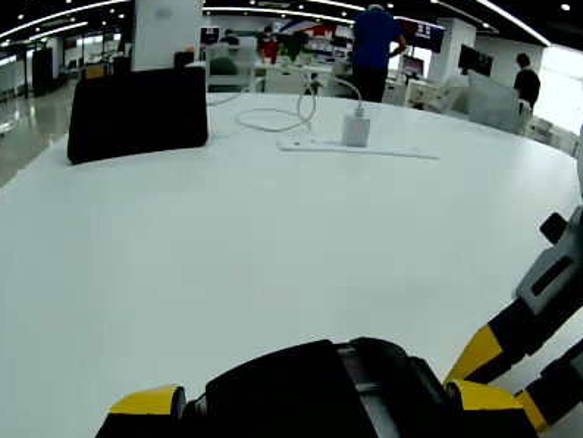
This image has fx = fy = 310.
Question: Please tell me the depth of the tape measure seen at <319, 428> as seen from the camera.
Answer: 5.5 cm

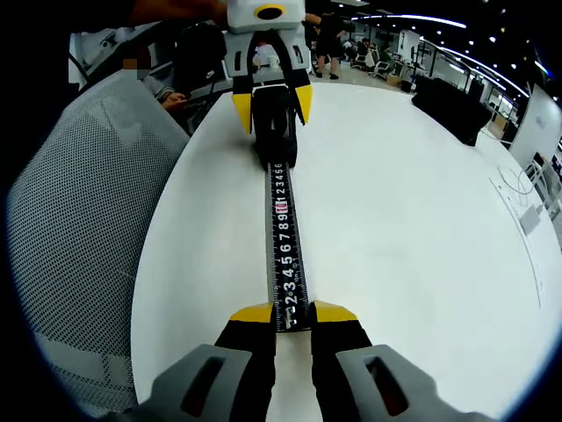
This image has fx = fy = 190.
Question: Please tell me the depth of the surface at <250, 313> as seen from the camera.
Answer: 8.5 cm

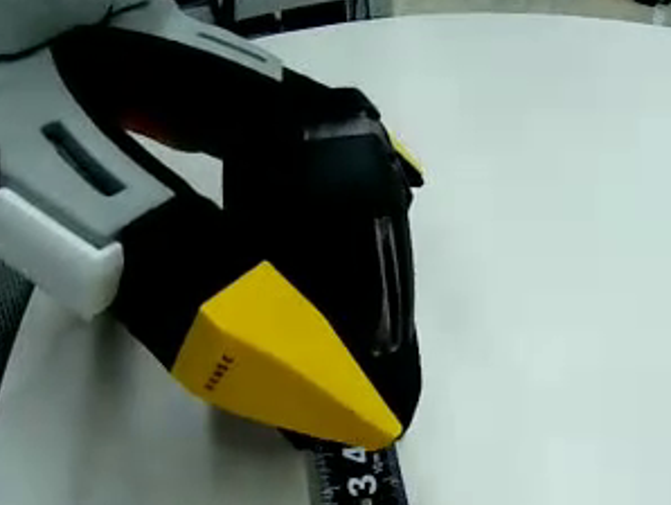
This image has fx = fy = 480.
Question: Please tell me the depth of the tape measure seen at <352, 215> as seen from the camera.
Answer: 10.4 cm

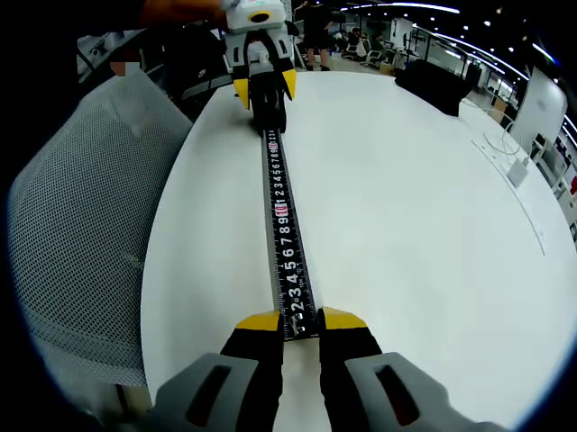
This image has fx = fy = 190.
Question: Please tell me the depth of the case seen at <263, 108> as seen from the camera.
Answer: 21.8 cm

